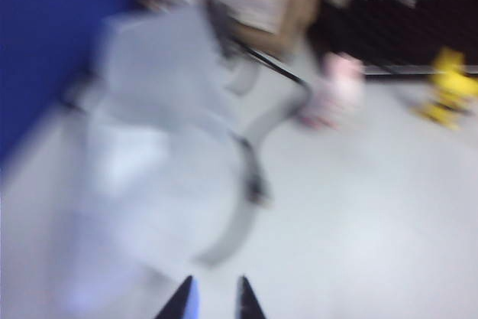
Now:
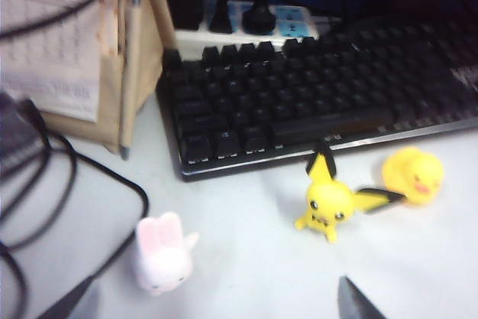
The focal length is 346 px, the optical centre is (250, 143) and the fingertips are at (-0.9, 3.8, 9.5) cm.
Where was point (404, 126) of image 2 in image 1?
out of view
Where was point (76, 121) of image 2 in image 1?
[261, 32]
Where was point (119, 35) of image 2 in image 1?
out of view
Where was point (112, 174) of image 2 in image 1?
[283, 73]
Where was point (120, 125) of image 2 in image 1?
[294, 37]
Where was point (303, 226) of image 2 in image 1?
[425, 116]
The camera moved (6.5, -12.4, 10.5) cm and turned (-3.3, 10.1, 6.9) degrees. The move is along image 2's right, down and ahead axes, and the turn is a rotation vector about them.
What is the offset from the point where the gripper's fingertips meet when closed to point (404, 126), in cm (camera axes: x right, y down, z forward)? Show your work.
Match in image 1: out of view, so can't triangulate
Depth by eye ≈ 31.4 cm
Right of the camera ≈ 13.8 cm
Down from the camera ≈ -1.5 cm
Offset = (right, down, depth) - fingertips = (13.8, -1.5, 31.4) - (-0.9, 3.8, 9.5) = (14.7, -5.3, 21.9) cm
Between the fingers? no
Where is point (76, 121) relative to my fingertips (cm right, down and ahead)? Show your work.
Match in image 1: (261, 32)
Lens distortion: small
With the camera's turn undone = (261, 32) rotated by (3.3, -10.1, -6.9) degrees = (184, 11)
Disparity in y = 11 - 121 = -110 px
Pixels from centre = 11 - 143 = -132 px
Depth = (focal length × move down - pixels from centre × move ahead) / disparity = (346 × (-12.4) - (-132) × 10.5) / (-110) = (-4290.4 - (-1386)) / (-110) = -2904.4 / (-110) = 26.4 cm
Right of the camera = (x - centre x) × depth / focal length = (76 - 250) × 26.4 / 346 = -13.3 cm
Down from the camera = (y - centre y) × depth / focal length = (121 - 143) × 26.4 / 346 = -1.7 cm
Offset = (right, down, depth) - fingertips = (-13.3, -1.7, 26.4) - (-0.9, 3.8, 9.5) = (-12.4, -5.5, 16.9) cm
Between the fingers? no
